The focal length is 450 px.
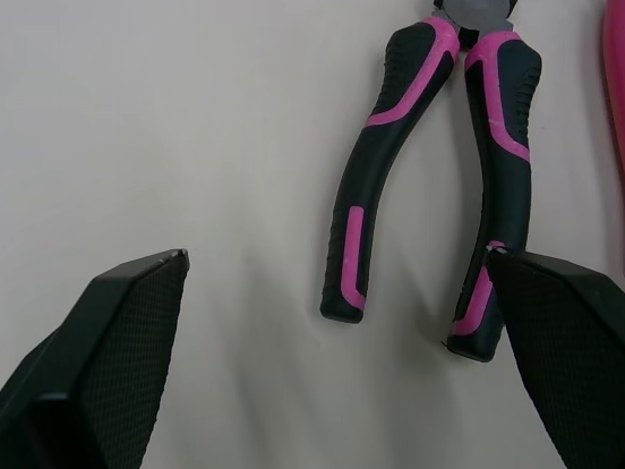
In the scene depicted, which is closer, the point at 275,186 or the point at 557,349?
the point at 557,349

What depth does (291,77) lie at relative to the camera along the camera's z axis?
157 mm

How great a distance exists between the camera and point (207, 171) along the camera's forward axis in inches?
5.89

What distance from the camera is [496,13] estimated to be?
140 millimetres

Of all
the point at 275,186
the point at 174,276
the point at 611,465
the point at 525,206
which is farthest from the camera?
the point at 275,186

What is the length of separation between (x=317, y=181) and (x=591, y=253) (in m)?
0.087

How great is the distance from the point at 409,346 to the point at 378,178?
0.049 metres

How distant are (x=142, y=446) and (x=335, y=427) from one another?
0.211 ft

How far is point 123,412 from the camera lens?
6.7 centimetres

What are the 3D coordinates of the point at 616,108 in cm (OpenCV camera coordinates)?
(9.6, -4.0, 14.1)

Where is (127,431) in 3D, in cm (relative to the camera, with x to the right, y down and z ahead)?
(-2.9, 3.0, 6.8)

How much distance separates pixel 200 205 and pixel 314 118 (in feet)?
0.159

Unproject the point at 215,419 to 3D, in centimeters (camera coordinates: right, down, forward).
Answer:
(-2.8, 5.3, 12.8)

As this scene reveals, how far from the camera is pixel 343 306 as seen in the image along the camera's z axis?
119 millimetres

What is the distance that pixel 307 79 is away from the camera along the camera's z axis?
0.157 m

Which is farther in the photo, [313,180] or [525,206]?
[313,180]

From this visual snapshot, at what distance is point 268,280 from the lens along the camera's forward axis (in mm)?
139

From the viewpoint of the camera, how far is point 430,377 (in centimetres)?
12.6

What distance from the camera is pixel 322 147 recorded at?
150 mm

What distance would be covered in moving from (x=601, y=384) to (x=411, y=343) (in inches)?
2.63

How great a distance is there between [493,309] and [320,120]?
0.082m

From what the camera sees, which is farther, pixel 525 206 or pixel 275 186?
pixel 275 186

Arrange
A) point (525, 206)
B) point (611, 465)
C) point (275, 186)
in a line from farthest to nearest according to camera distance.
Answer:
point (275, 186) → point (525, 206) → point (611, 465)
